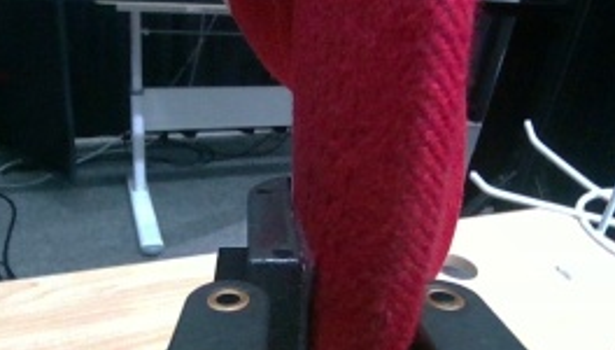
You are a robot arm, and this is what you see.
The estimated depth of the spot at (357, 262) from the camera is 0.071 m.
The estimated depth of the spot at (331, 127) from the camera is 0.069 m.
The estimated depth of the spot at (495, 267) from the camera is 0.592 m.
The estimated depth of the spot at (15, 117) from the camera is 1.573 m.
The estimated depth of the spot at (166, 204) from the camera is 1.662 m.
